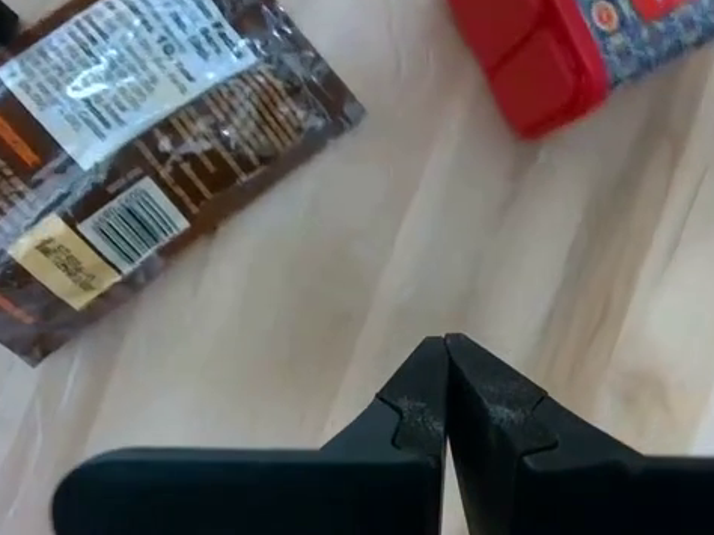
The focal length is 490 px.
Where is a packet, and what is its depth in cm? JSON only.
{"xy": [112, 131], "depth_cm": 14.1}
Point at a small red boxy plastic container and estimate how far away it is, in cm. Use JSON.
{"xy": [561, 48], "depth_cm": 12.9}
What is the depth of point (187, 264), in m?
0.15
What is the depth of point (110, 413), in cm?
15.1
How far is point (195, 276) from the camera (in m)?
0.15
